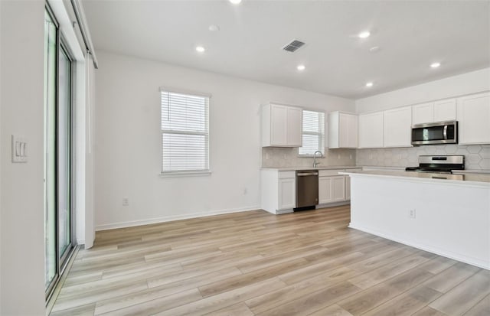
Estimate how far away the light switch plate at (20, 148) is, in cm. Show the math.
Edge pixels: (19, 137), (19, 163)
Physical size ≈ 12.0 cm
Apparent size = 163 - 137 = 26 px
Focal length ≈ 230 px
Distance from the camera = focal length * physical size / apparent size = 230 * 12.0 / 26 = 106.2 cm
